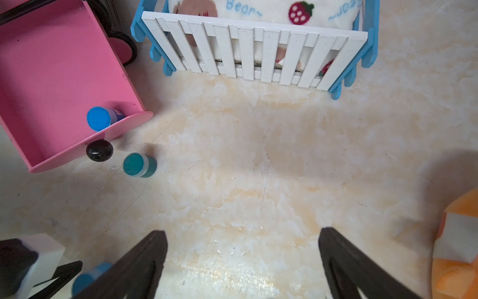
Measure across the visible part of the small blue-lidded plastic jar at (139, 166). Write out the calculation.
True size: about 3.1 cm
Endpoints: (137, 176), (142, 154)
Apparent size = sqrt((142 - 137)^2 + (176 - 154)^2) = 23 px
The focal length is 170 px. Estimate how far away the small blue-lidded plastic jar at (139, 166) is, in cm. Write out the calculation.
Distance from the camera = focal length * true size / apparent size = 170 * 3.1 / 23 = 22.9 cm
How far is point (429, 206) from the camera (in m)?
0.238
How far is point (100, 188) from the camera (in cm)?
27.5
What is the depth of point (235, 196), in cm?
25.9
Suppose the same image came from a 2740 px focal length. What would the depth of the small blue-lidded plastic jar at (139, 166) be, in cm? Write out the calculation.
Distance from the camera = focal length * true size / apparent size = 2740 * 3.1 / 23 = 369.3 cm
